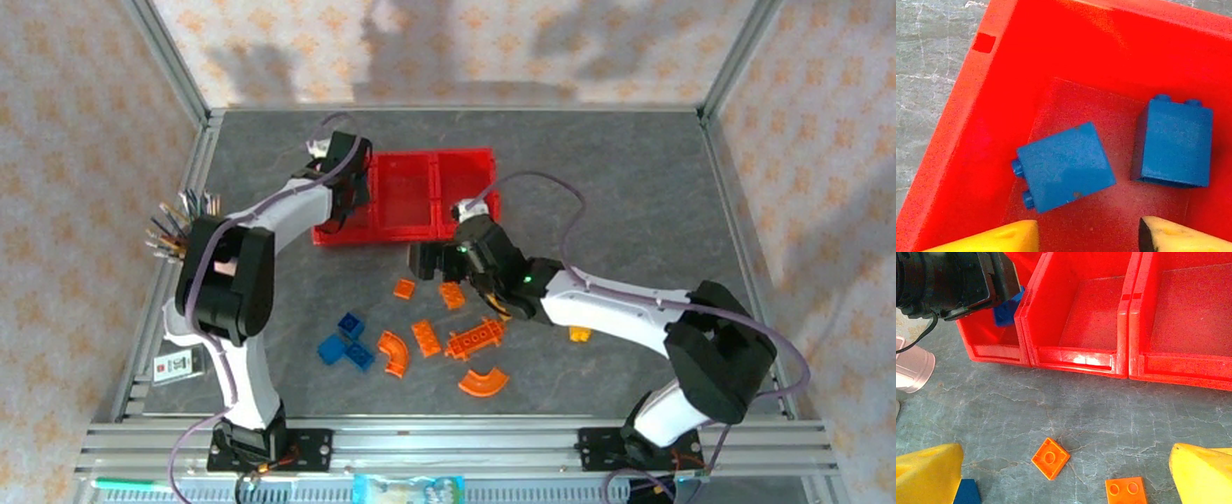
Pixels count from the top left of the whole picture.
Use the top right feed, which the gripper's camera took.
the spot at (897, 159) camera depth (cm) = 17.1
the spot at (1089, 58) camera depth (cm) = 13.5
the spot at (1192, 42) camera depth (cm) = 10.1
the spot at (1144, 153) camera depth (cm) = 12.9
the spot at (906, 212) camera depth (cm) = 8.6
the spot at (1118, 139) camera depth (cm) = 16.3
